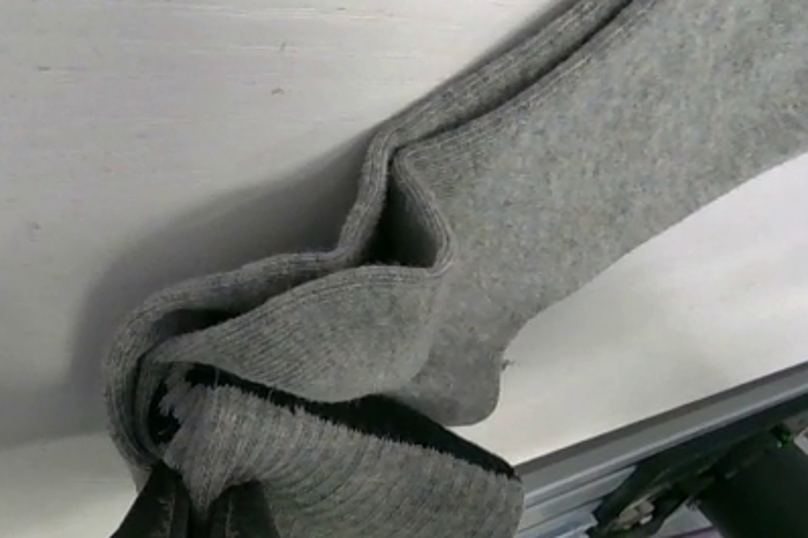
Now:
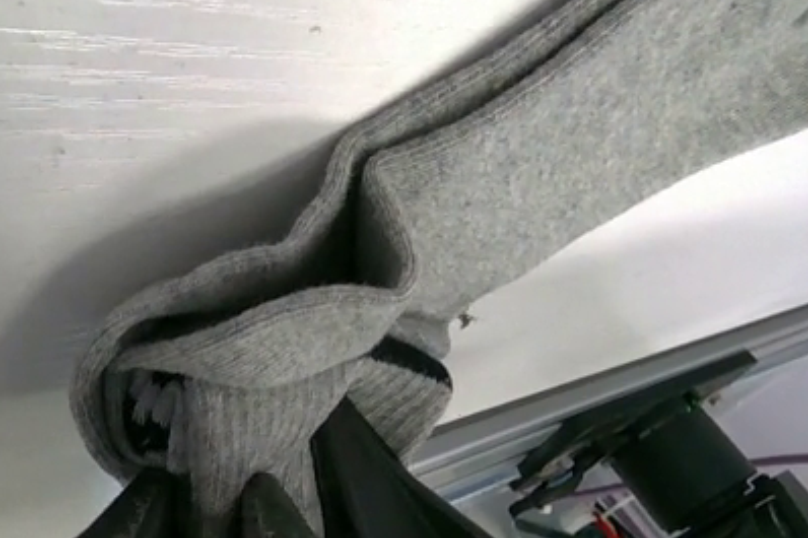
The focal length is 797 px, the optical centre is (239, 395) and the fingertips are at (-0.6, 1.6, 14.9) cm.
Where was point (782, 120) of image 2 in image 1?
out of view
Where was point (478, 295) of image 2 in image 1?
[529, 315]
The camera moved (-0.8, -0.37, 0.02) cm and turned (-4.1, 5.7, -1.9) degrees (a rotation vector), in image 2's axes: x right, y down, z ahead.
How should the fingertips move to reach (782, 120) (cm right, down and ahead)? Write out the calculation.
Same point in image 1: out of view, so can't triangulate
Depth by eye ≈ 18.6 cm
Right of the camera ≈ 12.9 cm
Down from the camera ≈ -6.5 cm
Offset = (right, down, depth) - fingertips = (12.9, -6.5, 18.6) - (-0.6, 1.6, 14.9) = (13.5, -8.1, 3.7) cm
If I closed now, would that point be between the fingertips? no
